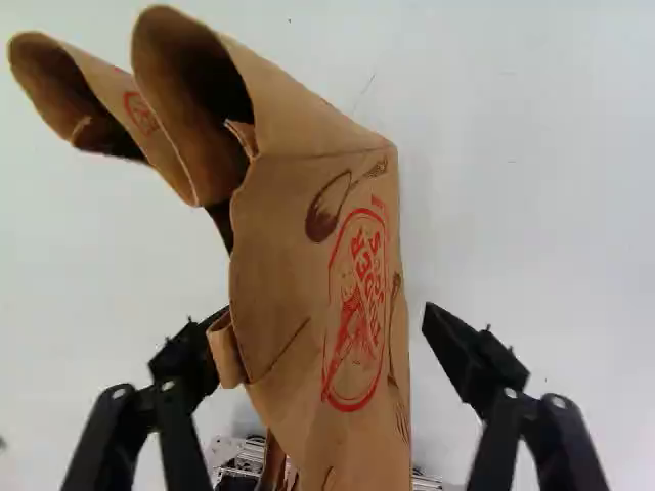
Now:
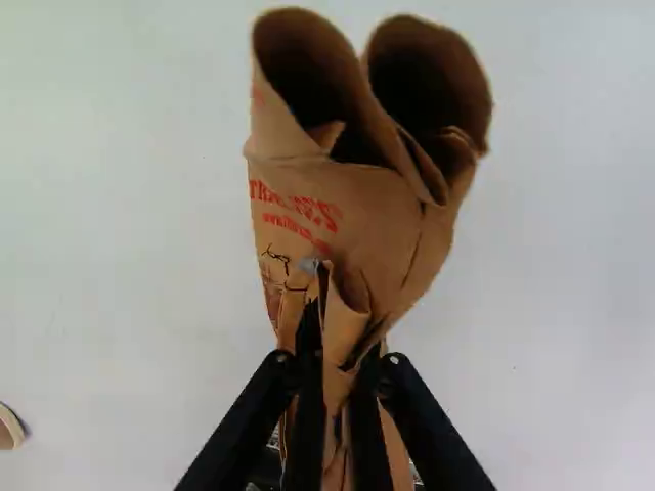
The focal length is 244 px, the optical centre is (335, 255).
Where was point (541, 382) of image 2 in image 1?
[576, 395]
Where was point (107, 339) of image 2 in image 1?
[61, 355]
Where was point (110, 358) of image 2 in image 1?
[68, 375]
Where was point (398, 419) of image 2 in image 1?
on the gripper
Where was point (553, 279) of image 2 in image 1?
[608, 280]
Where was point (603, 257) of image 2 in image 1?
out of view
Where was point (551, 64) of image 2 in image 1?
out of view
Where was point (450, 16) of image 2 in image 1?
out of view
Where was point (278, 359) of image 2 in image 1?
on the gripper
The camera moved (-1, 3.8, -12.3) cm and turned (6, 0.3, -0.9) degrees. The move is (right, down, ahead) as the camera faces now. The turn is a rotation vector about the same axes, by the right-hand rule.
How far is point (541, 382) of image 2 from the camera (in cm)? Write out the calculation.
Same point in image 1: (576, 395)
Lens distortion: too large to triangulate
Depth ≈ 57.8 cm
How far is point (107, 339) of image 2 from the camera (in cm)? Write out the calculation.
Same point in image 1: (61, 355)
Lens distortion: too large to triangulate
Depth ≈ 54.9 cm
